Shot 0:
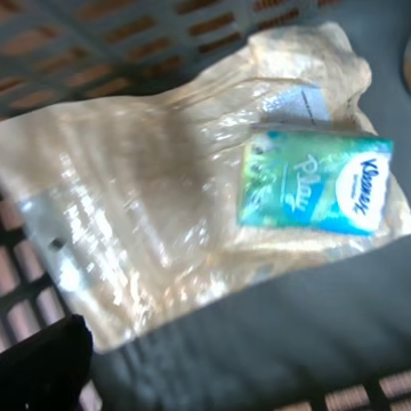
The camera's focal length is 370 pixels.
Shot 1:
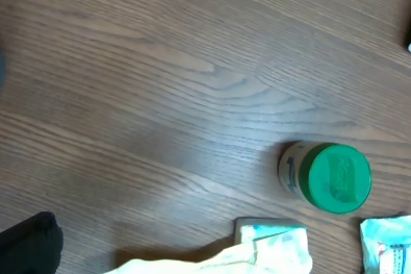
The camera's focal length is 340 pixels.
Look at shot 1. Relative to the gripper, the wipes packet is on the right.
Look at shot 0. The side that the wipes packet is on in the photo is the right.
